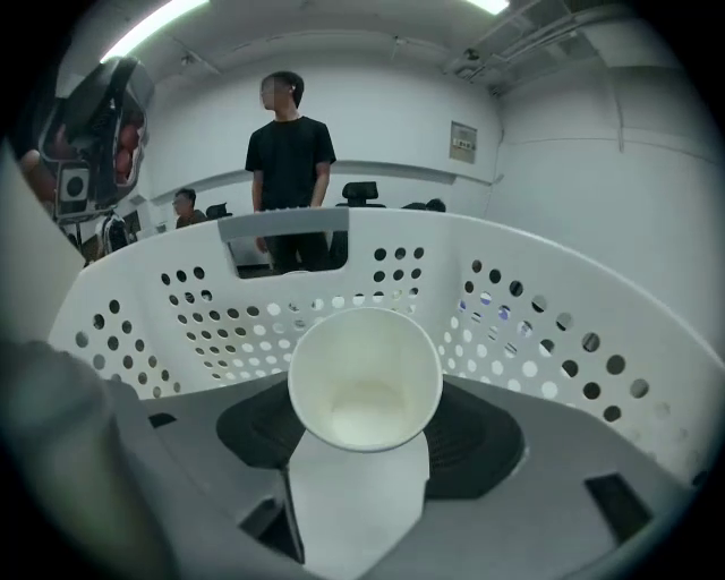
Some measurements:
depth of point x=258, y=197
In feet, please. A rough figure will do.
3 feet.
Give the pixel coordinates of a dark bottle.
Not visible.
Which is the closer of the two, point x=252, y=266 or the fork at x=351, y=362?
Not visible.
Would you say point x=386, y=139 or point x=314, y=252 is farther from the camera?
Point x=386, y=139.
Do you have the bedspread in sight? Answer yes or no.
No.
